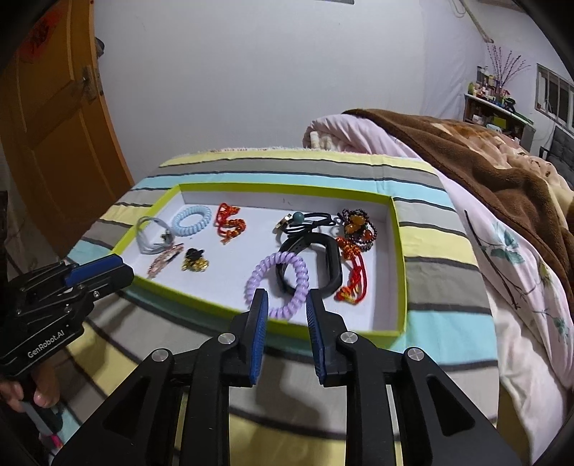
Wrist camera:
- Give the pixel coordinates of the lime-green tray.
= 401,265
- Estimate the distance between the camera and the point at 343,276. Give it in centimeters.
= 18.5
